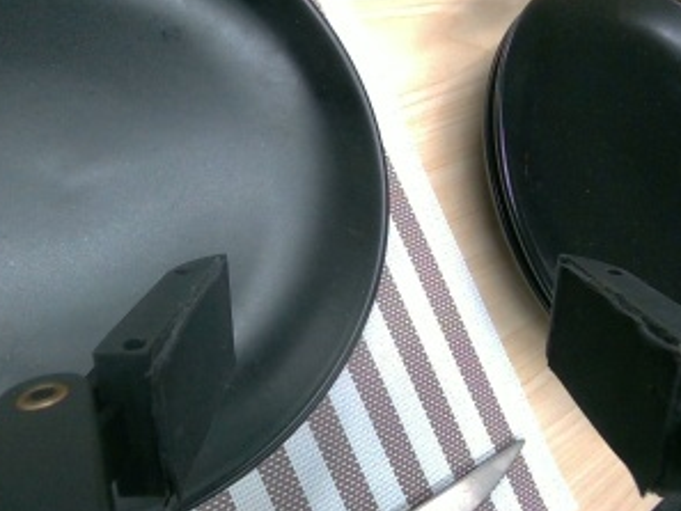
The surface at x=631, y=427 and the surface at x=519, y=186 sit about 5.6 inches from each other.
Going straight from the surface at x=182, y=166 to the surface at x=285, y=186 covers 1.5 inches.
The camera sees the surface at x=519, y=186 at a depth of 8.0 inches.
